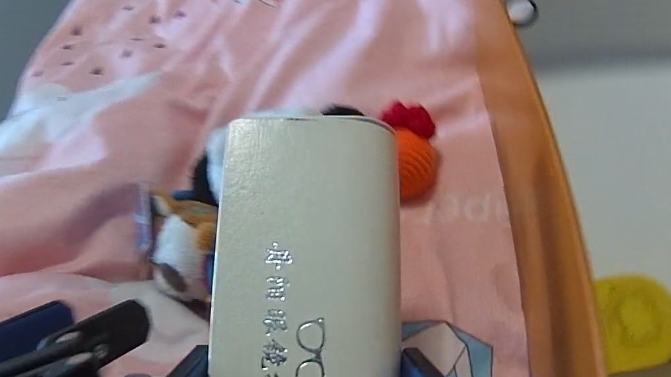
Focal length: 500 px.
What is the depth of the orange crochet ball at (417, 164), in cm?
28.9
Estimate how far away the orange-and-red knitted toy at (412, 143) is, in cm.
29.3
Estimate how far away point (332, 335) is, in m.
0.126
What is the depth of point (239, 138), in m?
0.136
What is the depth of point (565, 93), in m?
0.293
